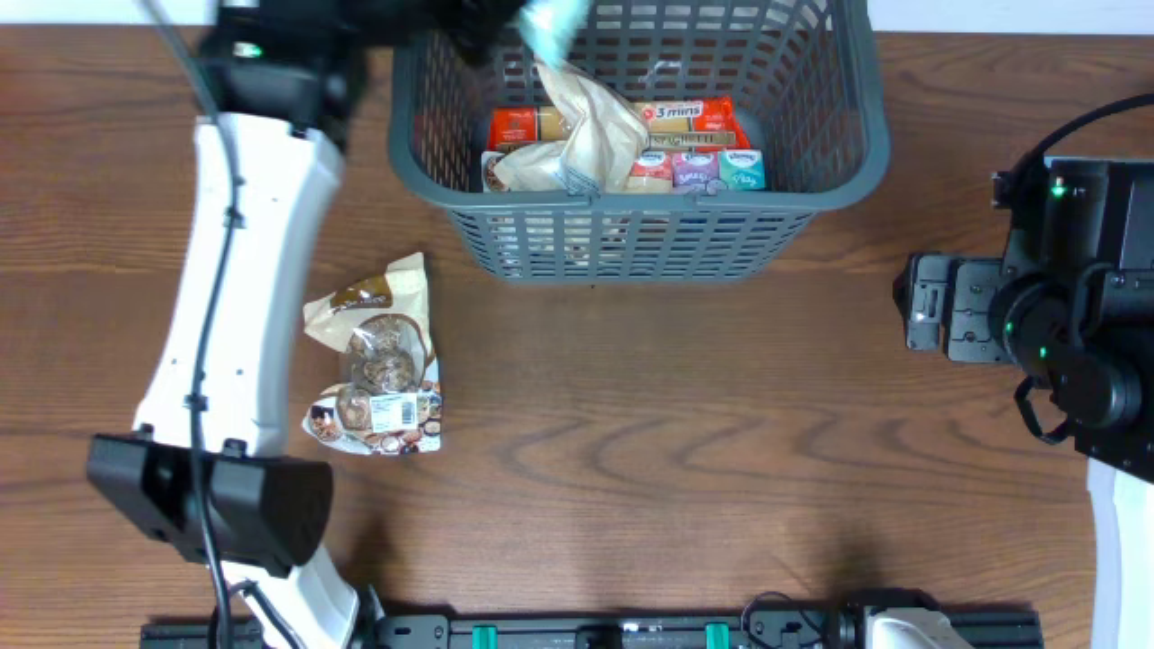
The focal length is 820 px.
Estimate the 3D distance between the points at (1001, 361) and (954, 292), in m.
0.054
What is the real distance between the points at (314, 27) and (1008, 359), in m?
0.473
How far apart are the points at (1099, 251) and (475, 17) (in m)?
0.380
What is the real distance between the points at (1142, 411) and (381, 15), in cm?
45.7
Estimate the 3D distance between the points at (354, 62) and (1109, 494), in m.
0.445
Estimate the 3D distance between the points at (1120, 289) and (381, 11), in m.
0.435
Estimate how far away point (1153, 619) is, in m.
0.360
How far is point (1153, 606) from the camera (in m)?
0.359
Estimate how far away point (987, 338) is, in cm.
52.5
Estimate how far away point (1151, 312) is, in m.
0.392
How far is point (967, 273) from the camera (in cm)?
51.9
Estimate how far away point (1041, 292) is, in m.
0.470
